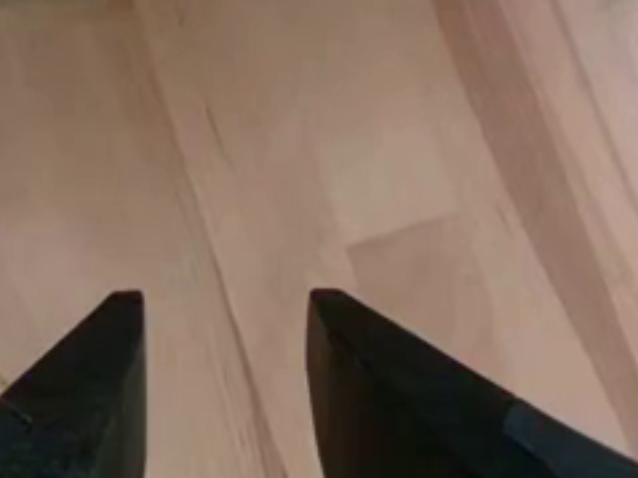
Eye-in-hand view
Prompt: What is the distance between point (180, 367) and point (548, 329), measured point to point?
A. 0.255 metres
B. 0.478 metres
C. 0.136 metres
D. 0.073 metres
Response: C.

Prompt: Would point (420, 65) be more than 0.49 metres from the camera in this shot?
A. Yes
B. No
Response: B.

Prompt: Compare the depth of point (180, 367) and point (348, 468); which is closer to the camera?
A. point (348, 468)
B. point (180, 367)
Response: A.

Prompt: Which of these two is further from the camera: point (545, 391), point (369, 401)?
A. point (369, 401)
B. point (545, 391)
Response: B.

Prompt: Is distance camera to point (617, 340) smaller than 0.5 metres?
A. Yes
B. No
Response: A.

